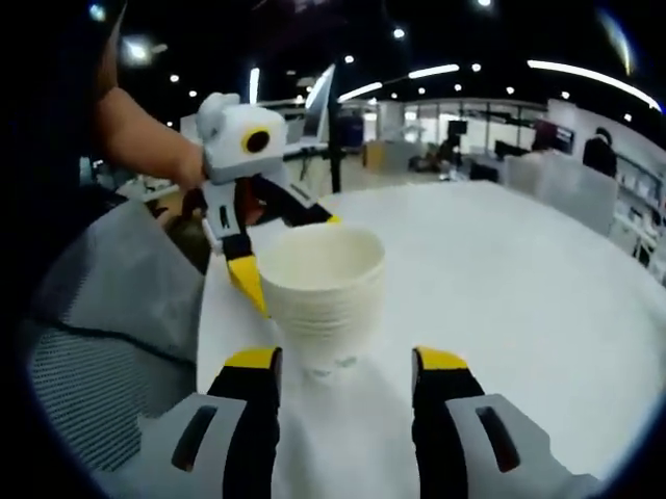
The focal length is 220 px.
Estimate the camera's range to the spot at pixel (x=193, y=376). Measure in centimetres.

16.9 centimetres

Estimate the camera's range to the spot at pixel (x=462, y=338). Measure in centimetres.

18.8 centimetres

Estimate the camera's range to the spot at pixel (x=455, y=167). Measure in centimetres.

465.0 centimetres

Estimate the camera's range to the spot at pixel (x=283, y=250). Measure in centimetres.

12.9 centimetres

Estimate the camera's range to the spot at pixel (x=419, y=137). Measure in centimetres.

500.7 centimetres

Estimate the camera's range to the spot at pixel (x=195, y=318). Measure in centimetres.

22.9 centimetres

